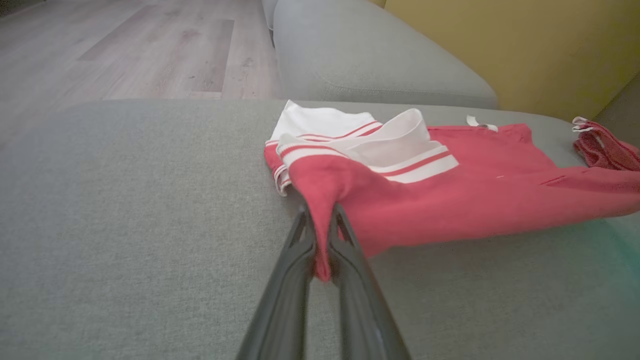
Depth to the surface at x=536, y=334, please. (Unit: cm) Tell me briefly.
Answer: The surface at x=536, y=334 is at a depth of 19 centimeters.
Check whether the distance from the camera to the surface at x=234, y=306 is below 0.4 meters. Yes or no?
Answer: Yes.
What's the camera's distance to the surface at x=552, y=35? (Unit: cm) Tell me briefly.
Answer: In this image, the depth of the surface at x=552, y=35 is roughly 58 centimeters.
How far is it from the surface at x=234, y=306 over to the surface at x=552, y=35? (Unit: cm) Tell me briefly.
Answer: The straight-line distance between the surface at x=234, y=306 and the surface at x=552, y=35 is 89 centimeters.
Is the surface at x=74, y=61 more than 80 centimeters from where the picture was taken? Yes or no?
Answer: Yes.
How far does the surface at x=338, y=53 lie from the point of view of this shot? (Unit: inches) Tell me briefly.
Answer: The estimated depth of the surface at x=338, y=53 from the camera is 25 inches.
